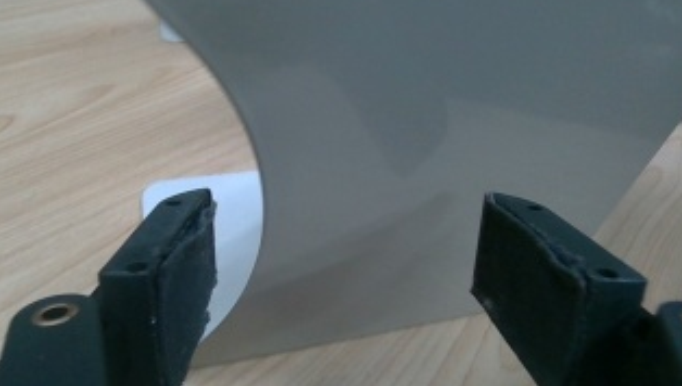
Query: Find which of the point at x=68, y=287 and the point at x=194, y=70 lies farther from the camera.
Result: point at x=194, y=70
Query: Estimate the camera's range to the point at x=150, y=24. [cm]
Result: 30.0
Query: Find the depth of the point at x=676, y=254. [cm]
Result: 21.1
Query: I'd like the distance from the camera to the point at x=77, y=24. [cm]
Result: 28.4
Query: From the viewpoint of this shot, is the point at x=307, y=280 under 6.8 cm away?
Result: no
